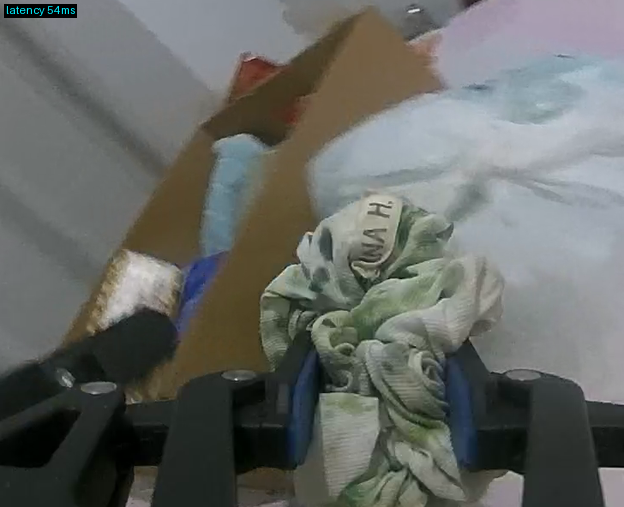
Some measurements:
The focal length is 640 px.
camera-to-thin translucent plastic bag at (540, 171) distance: 0.249 m
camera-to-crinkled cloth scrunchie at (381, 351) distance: 0.125 m
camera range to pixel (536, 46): 0.511 m
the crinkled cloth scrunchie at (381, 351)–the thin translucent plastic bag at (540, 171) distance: 0.155 m
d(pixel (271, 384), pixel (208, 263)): 0.498 m
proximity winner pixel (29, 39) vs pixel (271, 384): pixel (271, 384)
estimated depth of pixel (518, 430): 0.092 m
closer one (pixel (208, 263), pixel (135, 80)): pixel (208, 263)
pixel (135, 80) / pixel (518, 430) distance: 1.878 m
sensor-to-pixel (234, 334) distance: 0.337 m
